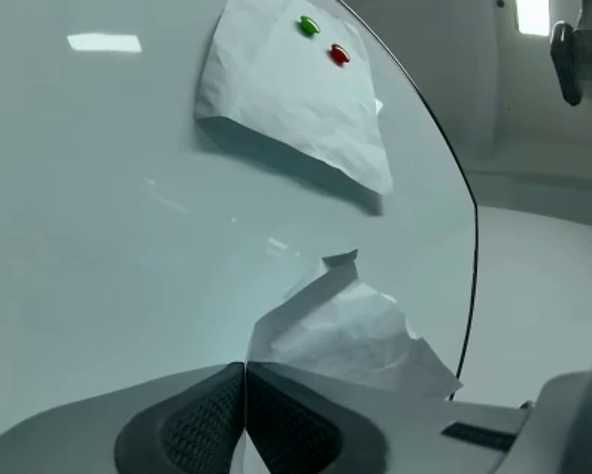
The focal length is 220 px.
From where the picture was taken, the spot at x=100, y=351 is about 3.0 in away.
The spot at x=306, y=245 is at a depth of 6.7 in.
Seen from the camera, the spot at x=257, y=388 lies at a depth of 3.5 in.
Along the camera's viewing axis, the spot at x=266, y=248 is 5.8 in out.
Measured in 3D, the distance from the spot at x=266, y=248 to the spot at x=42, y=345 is 5.5 in.
